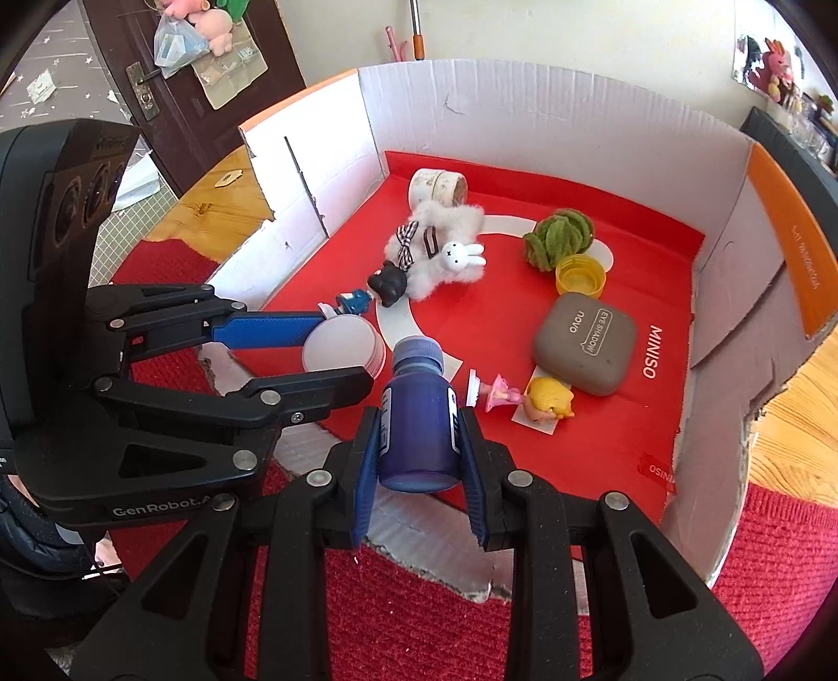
Input: Which is closer: the purple bottle, the jar?
(A) the purple bottle
(B) the jar
Output: A
Input: To grasp the purple bottle, what opening width is needed?
(A) 9 millimetres
(B) 26 millimetres
(C) 15 millimetres
Output: B
Input: Compute the depth of the yellow-haired doll in camera coordinates.
(A) 47 millimetres
(B) 212 millimetres
(C) 78 millimetres
(D) 128 millimetres
Output: D
